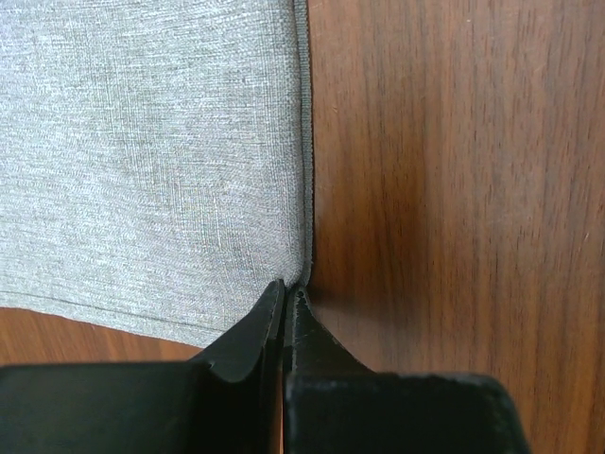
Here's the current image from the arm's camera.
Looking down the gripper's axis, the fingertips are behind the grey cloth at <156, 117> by 1.8 inches.
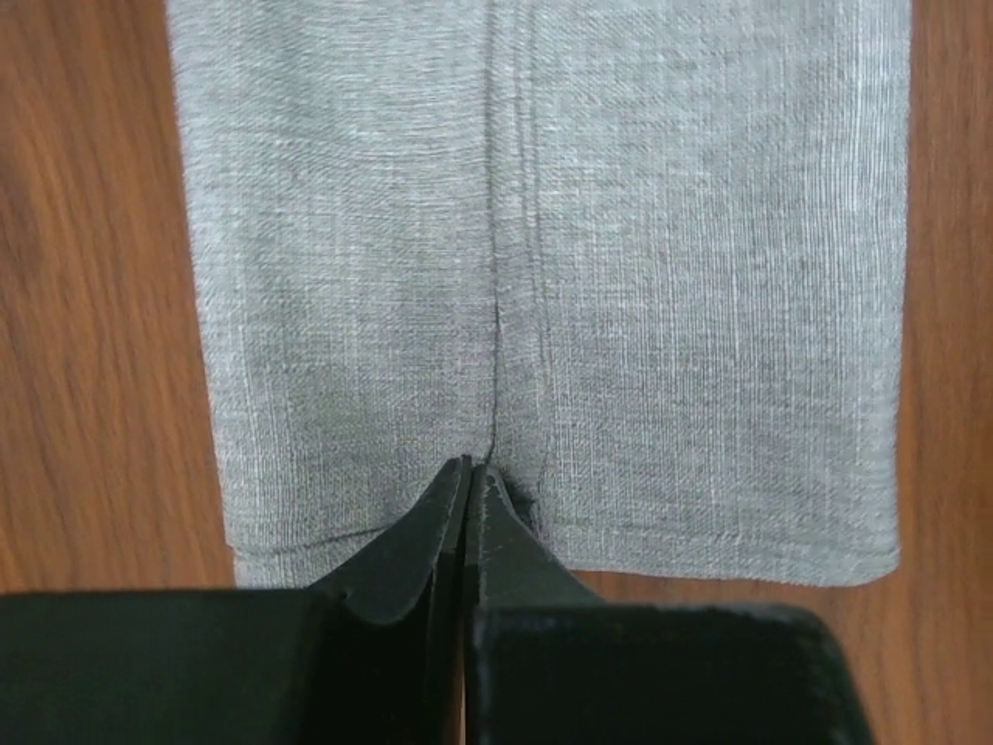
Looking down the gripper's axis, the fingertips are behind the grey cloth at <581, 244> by 1.5 inches.
